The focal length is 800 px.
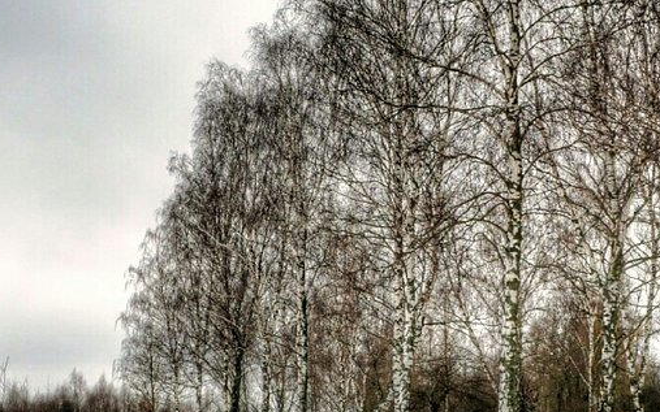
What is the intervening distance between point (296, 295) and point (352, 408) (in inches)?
515

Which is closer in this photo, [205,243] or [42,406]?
[205,243]

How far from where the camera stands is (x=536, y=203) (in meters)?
17.1

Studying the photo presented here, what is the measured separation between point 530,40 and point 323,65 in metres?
4.11

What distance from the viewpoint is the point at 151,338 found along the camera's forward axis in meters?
36.3

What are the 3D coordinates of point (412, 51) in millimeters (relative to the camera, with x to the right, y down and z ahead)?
(1467, -2705, 14174)

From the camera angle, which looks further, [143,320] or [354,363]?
[143,320]

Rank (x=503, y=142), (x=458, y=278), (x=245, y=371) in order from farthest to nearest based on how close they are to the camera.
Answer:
(x=245, y=371), (x=458, y=278), (x=503, y=142)

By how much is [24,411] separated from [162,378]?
52.8 ft

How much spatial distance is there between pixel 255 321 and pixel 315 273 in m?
3.27

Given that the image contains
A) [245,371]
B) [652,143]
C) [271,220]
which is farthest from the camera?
[245,371]

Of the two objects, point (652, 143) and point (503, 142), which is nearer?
point (652, 143)

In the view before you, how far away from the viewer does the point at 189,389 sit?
4335 cm

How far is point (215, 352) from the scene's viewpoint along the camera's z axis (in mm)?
28951

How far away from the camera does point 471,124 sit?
568 inches

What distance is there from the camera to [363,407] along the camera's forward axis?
76.0 feet

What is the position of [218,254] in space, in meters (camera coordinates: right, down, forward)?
(-3.35, 1.50, 24.90)

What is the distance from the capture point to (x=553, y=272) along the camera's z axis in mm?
18329

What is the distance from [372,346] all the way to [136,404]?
45.8 m

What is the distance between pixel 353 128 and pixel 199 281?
41.4 feet

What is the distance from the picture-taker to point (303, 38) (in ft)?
61.8

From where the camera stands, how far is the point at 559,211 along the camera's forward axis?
12656mm

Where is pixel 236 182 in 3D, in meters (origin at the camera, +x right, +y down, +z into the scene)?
(-2.81, -0.68, 25.09)
